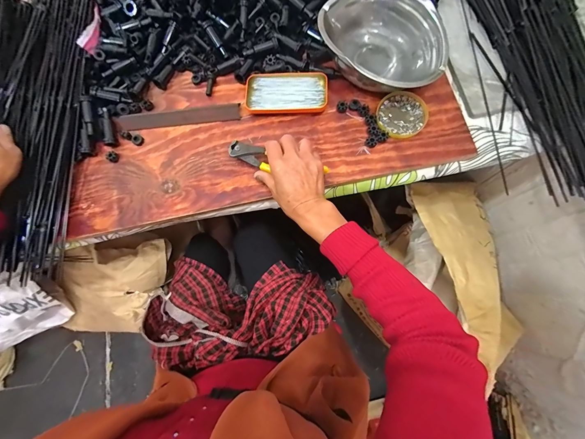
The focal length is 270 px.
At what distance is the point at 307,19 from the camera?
495 millimetres

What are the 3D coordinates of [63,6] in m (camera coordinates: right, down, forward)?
(-0.444, -0.412, 0.514)

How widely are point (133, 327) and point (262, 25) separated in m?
1.08

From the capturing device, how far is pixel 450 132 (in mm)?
451

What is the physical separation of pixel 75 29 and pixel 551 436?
1.46 meters

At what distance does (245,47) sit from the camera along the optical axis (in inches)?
19.65

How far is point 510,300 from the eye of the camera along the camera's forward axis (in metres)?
0.75

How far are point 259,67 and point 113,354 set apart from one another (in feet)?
4.34

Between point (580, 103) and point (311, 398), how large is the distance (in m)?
0.61

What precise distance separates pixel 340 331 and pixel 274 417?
92.8cm

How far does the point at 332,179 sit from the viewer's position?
1.457ft

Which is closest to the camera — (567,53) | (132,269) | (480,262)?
(567,53)

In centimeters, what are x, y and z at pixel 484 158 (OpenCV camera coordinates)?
(33.1, -10.5, 45.7)

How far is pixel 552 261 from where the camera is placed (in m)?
0.60

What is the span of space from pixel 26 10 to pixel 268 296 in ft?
2.34

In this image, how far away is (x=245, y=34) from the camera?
1.621 ft

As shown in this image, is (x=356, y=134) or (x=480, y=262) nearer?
(x=356, y=134)

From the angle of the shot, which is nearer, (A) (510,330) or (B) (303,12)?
(B) (303,12)

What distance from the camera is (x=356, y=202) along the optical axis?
4.043ft

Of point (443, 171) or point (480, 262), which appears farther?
point (480, 262)

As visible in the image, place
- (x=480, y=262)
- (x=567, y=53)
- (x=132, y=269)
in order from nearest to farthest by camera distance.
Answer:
1. (x=567, y=53)
2. (x=480, y=262)
3. (x=132, y=269)

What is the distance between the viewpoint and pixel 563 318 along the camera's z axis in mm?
603

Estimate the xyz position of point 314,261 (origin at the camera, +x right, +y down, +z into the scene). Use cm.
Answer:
(9.5, 18.0, 114.4)
